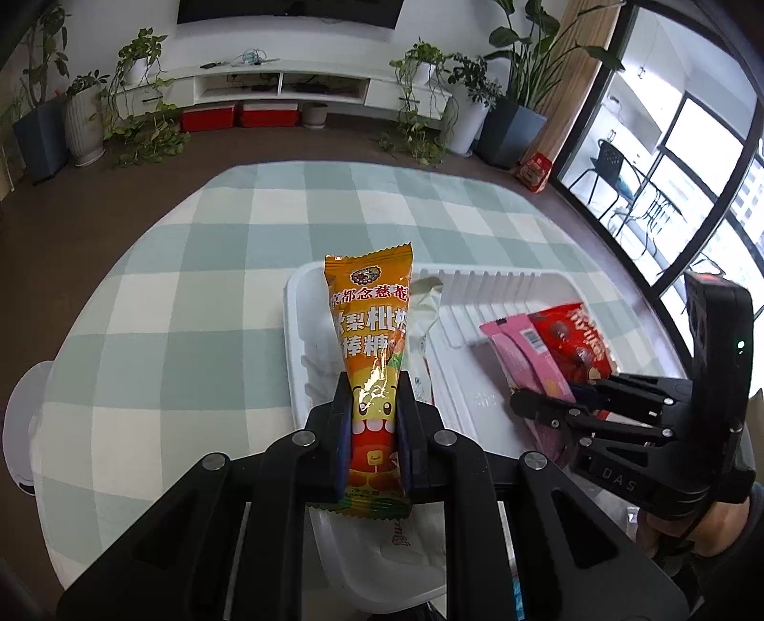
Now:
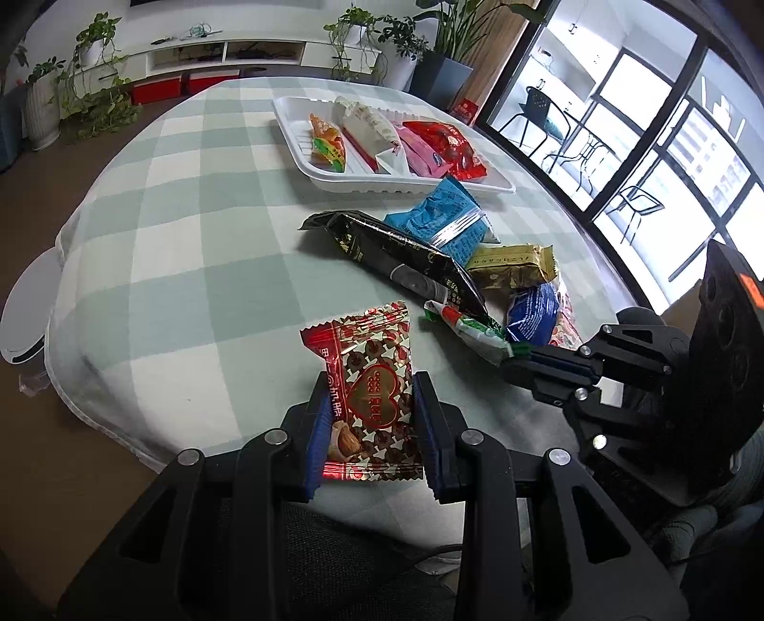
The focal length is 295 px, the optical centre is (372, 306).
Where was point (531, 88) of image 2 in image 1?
[603, 141]
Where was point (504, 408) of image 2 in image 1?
out of view
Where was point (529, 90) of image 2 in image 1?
[601, 143]
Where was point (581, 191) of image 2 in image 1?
[646, 255]
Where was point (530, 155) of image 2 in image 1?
[600, 217]
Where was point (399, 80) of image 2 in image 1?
[470, 127]
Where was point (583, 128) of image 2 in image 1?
[649, 183]
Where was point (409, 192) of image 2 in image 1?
hidden
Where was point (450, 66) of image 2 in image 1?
[523, 115]
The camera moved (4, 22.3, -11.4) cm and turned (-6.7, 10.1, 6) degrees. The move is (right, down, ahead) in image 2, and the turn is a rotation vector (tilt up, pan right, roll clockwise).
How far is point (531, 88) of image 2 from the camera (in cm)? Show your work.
In image 1: (603, 141)
Lens distortion: too large to triangulate
Depth ~ 191.8 cm
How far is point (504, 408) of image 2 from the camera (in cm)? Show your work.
In image 1: out of view, so can't triangulate
Depth ~ 17.5 cm
